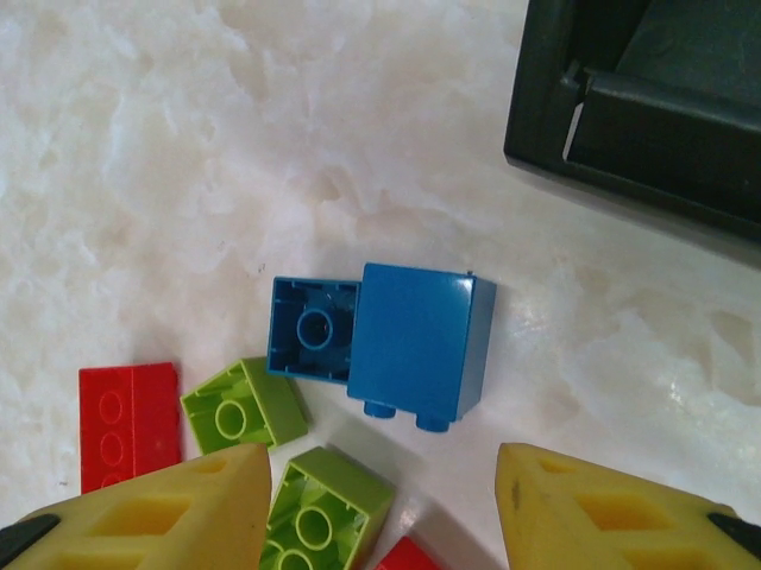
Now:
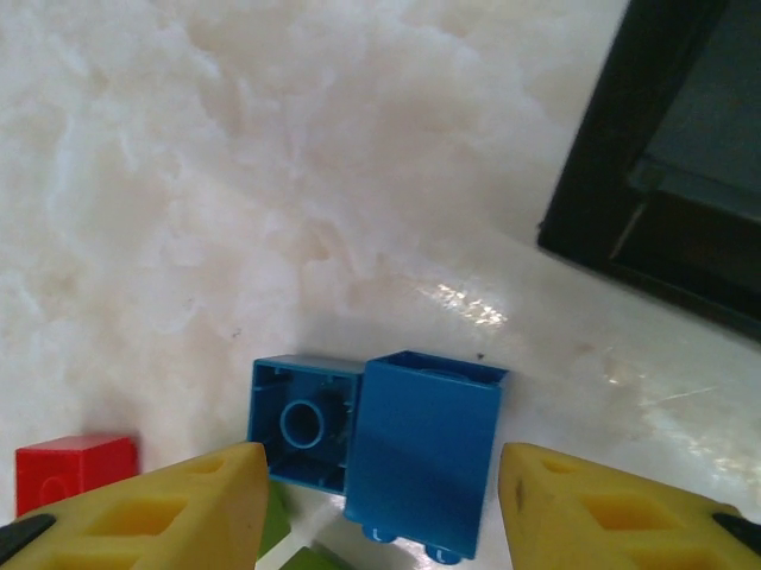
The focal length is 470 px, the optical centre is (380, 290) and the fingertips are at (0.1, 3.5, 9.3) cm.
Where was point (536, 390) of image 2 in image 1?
[518, 298]
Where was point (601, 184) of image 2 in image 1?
[544, 88]
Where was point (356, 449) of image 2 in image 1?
[357, 340]
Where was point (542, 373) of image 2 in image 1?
[523, 283]
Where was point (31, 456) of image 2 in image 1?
[91, 374]
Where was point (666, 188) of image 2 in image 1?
[598, 87]
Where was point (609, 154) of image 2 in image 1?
[546, 59]
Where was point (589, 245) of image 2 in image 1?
[545, 148]
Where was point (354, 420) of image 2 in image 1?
[356, 319]
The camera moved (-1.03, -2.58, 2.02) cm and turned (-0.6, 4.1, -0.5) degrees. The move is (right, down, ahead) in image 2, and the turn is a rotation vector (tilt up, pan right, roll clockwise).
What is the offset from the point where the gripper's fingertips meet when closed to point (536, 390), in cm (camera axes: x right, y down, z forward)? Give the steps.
In image 1: (518, 298)
Lens distortion: small
Corrected for the turn = (518, 298) rotated by (0.6, -4.1, 0.5) degrees = (482, 294)
Shift in y = 294 - 390 = -96 px
Pixels from centre = 294 - 290 = 4 px
Depth = (focal length · move down - pixels from centre · move ahead) / shift = (470 · (-2.58) - 4 · 2.02) / (-96) = (-1212.6 - 8.08) / (-96) = -1220.68 / (-96) = 12.7 cm
Right of the camera = (x - centre x) · depth / focal length = (536 - 380) · 12.7 / 470 = 4.2 cm
Down from the camera = (y - centre y) · depth / focal length = (390 - 290) · 12.7 / 470 = 2.7 cm
From the fingertips = (right, down, depth) - fingertips = (4.2, 2.7, 12.7) - (0.1, 3.5, 9.3) = (4.1, -0.8, 3.4) cm
Would the fingertips close on that exact spot? no
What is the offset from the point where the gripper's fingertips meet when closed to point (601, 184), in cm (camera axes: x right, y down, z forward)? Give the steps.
In image 1: (544, 88)
Lens distortion: small
Corrected for the turn = (544, 88) rotated by (0.6, -4.1, 0.5) degrees = (510, 88)
Shift in y = 88 - 184 = -96 px
Pixels from centre = 88 - 290 = -202 px
Depth = (focal length · move down - pixels from centre · move ahead) / shift = (470 · (-2.58) - (-202) · 2.02) / (-96) = (-1212.6 - (-408.04)) / (-96) = -804.56 / (-96) = 8.4 cm
Right of the camera = (x - centre x) · depth / focal length = (601 - 380) · 8.4 / 470 = 3.9 cm
Down from the camera = (y - centre y) · depth / focal length = (184 - 290) · 8.4 / 470 = -1.9 cm
From the fingertips = (right, down, depth) - fingertips = (3.9, -1.9, 8.4) - (0.1, 3.5, 9.3) = (3.8, -5.4, -0.9) cm
Would the fingertips close on that exact spot? no
